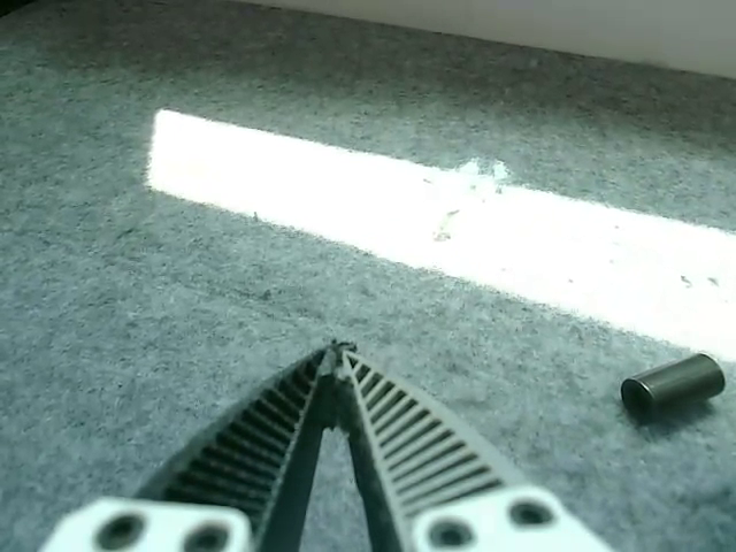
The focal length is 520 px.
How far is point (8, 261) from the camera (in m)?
0.263
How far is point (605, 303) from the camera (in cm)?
24.4
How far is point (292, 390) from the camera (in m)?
0.111
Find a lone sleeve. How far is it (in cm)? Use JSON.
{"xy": [674, 385], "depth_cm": 19.9}
